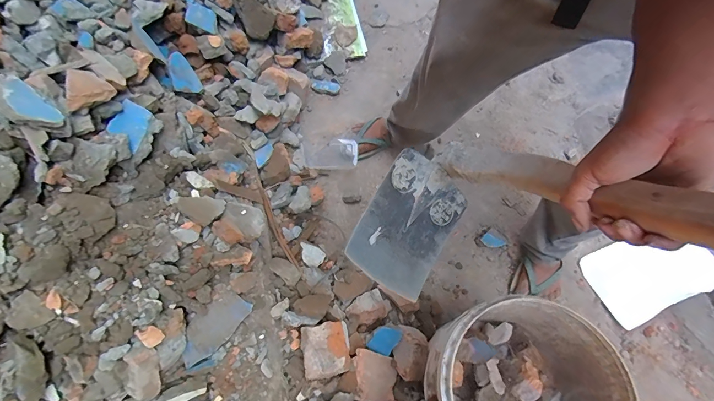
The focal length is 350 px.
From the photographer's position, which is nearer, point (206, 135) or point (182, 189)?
point (182, 189)

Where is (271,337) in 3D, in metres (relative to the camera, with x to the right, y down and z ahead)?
(-0.198, 0.320, 0.810)

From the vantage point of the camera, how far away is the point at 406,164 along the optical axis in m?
0.59

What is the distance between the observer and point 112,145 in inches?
25.57

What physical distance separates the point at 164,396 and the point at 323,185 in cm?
63.6

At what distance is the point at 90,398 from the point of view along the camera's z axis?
61.7cm

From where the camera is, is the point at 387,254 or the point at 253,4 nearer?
the point at 387,254

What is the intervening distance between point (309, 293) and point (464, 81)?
603 millimetres

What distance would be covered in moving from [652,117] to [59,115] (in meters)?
0.80

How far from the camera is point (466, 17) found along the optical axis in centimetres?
56.2

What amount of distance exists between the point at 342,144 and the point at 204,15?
499mm

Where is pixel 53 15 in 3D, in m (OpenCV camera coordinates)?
(-0.603, -0.368, 0.692)

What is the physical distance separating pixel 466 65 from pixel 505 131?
0.61m

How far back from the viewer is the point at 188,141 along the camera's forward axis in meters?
0.86

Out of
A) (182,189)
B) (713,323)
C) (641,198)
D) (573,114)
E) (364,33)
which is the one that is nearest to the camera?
(641,198)

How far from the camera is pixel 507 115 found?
3.796 feet

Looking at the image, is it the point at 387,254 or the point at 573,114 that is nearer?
the point at 387,254

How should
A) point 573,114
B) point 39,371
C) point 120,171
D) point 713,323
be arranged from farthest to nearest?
point 573,114 → point 713,323 → point 120,171 → point 39,371

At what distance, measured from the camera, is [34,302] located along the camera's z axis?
56.2 cm

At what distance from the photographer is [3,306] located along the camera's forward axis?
0.54 metres

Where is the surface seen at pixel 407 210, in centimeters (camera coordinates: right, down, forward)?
(8.8, 1.7, 60.3)

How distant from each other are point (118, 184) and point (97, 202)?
2.41 inches

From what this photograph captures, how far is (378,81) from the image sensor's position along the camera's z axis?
1218mm
